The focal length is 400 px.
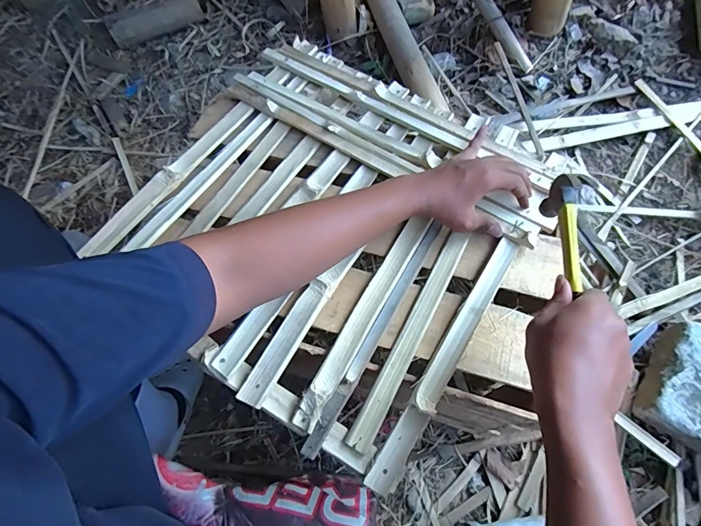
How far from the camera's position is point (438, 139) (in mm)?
595

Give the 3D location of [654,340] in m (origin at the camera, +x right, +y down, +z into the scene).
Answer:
(0.613, 0.155, 0.779)

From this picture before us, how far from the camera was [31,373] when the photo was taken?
0.833 feet

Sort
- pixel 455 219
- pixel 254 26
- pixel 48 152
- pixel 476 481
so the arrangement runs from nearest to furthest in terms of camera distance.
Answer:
pixel 455 219
pixel 476 481
pixel 48 152
pixel 254 26

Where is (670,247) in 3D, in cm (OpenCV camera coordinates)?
(70.9, -3.4, 85.4)

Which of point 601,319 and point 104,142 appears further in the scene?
point 104,142

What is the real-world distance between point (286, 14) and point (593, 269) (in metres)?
1.093

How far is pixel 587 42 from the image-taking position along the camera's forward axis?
1.059m

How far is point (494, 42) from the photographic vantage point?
3.504 feet

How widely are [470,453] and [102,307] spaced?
69.3 centimetres

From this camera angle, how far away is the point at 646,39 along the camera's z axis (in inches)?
41.22

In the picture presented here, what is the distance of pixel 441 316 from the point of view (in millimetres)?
502

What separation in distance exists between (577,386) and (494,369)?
0.545ft

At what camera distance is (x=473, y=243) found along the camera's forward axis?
0.534m

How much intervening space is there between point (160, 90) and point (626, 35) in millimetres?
1269

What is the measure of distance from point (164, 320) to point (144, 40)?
1.173 meters

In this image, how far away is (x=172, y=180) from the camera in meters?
0.593

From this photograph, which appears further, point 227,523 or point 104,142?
point 104,142

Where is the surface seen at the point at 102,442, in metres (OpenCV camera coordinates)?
(-0.287, 0.209, 0.488)

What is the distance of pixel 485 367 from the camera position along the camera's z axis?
46.9 centimetres

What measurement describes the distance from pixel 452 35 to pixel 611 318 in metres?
1.016

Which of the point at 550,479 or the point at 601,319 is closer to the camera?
the point at 550,479

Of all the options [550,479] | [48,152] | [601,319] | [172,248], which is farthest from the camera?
[48,152]
